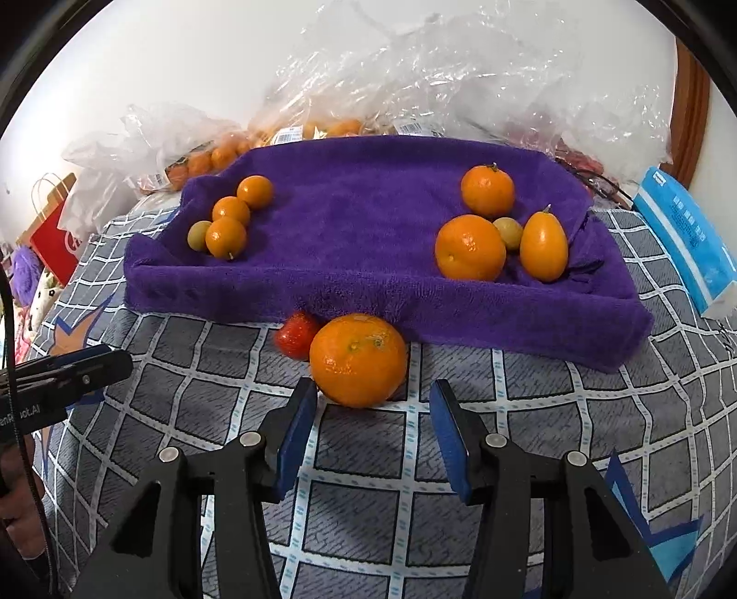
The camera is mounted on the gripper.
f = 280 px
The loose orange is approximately 4.1 centimeters in width.
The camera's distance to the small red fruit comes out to 12.7 centimeters.
